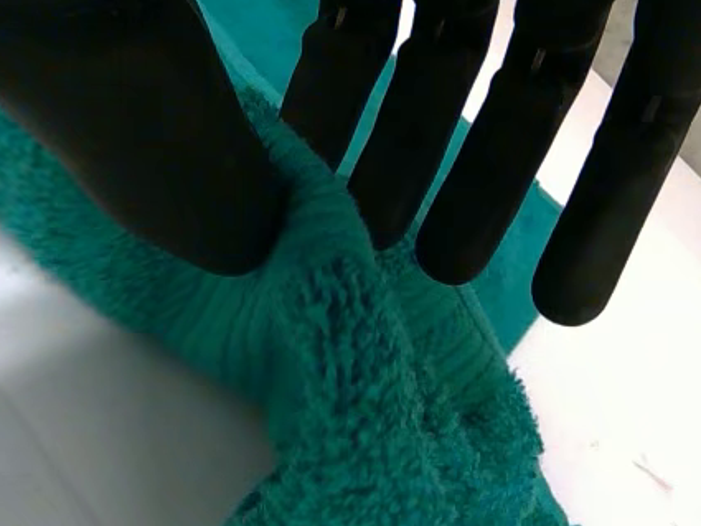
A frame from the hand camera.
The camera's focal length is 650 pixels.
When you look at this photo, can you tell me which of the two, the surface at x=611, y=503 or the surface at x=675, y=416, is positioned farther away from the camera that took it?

surface at x=675, y=416

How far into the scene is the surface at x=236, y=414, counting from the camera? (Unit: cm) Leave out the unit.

13.7

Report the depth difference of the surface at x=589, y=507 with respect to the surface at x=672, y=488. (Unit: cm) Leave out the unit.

-2.8

